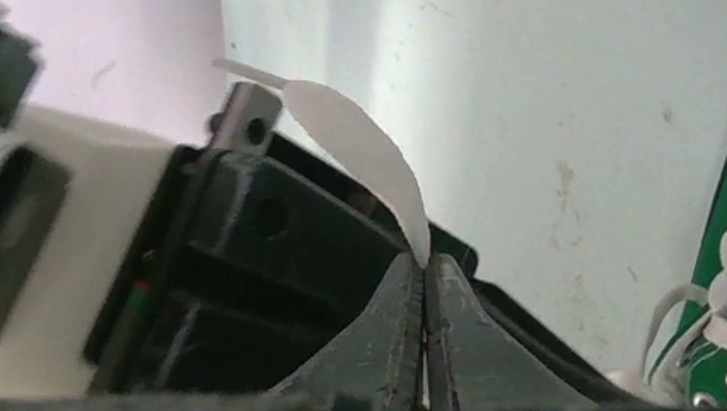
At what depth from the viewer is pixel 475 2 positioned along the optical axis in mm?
372

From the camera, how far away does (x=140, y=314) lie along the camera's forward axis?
149mm

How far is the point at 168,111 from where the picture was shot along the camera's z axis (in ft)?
2.730

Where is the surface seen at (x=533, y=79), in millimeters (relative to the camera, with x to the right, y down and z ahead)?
(82, -61, 346)

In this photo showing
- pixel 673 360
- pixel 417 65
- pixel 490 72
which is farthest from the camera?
pixel 417 65

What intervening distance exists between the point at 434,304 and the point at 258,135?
0.072 meters

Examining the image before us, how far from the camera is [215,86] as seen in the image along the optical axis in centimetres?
83.9

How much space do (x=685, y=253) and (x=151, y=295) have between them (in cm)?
22.1

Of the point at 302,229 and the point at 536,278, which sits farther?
the point at 536,278

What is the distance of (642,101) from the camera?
28.7cm

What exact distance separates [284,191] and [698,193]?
19.1 cm

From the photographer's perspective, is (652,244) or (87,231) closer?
(87,231)

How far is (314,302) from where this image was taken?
6.04 inches

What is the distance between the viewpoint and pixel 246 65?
28.40 inches

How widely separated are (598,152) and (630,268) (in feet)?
0.175

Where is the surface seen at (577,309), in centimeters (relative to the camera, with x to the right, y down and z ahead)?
(10.7, 5.2, 36.1)

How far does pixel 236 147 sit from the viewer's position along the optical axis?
0.527 ft

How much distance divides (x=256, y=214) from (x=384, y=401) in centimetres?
7.7

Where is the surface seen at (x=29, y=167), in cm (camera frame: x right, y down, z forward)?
(-5.5, -0.6, 12.7)

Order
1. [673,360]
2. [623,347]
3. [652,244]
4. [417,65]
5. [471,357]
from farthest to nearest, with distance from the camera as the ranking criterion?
[417,65]
[623,347]
[652,244]
[673,360]
[471,357]

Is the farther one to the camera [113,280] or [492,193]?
[492,193]

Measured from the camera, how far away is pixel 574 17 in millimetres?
310

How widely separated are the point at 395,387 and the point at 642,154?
244 mm
